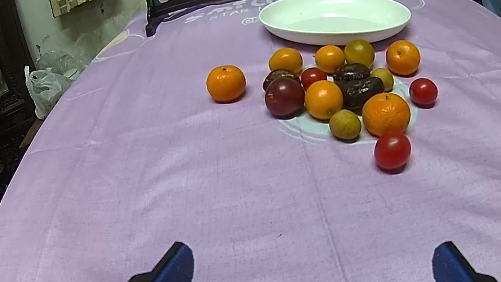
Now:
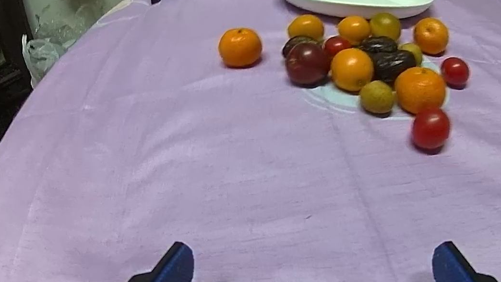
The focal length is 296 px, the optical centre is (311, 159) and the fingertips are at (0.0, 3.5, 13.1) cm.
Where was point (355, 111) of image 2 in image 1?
[326, 139]
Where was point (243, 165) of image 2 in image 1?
[228, 193]
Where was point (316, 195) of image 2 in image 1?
[288, 216]
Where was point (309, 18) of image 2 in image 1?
[287, 51]
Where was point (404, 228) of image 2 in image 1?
[360, 242]
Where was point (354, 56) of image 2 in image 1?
[324, 88]
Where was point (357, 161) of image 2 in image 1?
[325, 185]
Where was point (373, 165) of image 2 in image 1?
[338, 188]
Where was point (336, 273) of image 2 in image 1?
[300, 280]
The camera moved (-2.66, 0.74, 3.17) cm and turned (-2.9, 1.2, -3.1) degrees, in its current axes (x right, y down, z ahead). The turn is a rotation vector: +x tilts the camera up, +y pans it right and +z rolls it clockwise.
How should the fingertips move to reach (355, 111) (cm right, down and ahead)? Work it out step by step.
Match in image 1: (326, 139)
Lens distortion: small
Without the rotation = (326, 139) rotated by (2.9, -1.2, 3.1) degrees = (321, 125)
Parallax in x = 321 − 355 = -34 px
Pixels from centre = 321 − 311 = 10 px
Depth = (focal length × move right − pixels from centre × move ahead) ÷ parallax = (296 × (-2.66) − 10 × 3.17) ÷ (-34) = (-787.36 − 31.7) ÷ (-34) = -819.06 ÷ (-34) = 24.1 cm
Right of the camera = (x − centre x) × depth ÷ focal length = (355 − 311) × 24.1 ÷ 296 = 3.6 cm
Down from the camera = (y − centre y) × depth ÷ focal length = (111 − 159) × 24.1 ÷ 296 = -3.9 cm
Offset = (right, down, depth) − fingertips = (3.6, -3.9, 24.1) − (0.0, 3.5, 13.1) = (3.6, -7.4, 11.0) cm
Is that point where the fingertips would close? no
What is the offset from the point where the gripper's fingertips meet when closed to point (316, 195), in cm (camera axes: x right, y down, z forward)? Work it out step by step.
Match in image 1: (288, 216)
Lens distortion: small
Without the rotation = (288, 216) rotated by (2.9, -1.2, 3.1) degrees = (279, 199)
Parallax in x = 279 − 316 = -37 px
Pixels from centre = 279 − 311 = -32 px
Depth = (focal length × move right − pixels from centre × move ahead) ÷ parallax = (296 × (-2.66) − (-32) × 3.17) ÷ (-37) = (-787.36 − (-101.44)) ÷ (-37) = -685.92 ÷ (-37) = 18.5 cm
Right of the camera = (x − centre x) × depth ÷ focal length = (316 − 311) × 18.5 ÷ 296 = 0.3 cm
Down from the camera = (y − centre y) × depth ÷ focal length = (195 − 159) × 18.5 ÷ 296 = 2.2 cm
Offset = (right, down, depth) − fingertips = (0.3, 2.2, 18.5) − (0.0, 3.5, 13.1) = (0.3, -1.3, 5.4) cm
Is that point where the fingertips would close? no
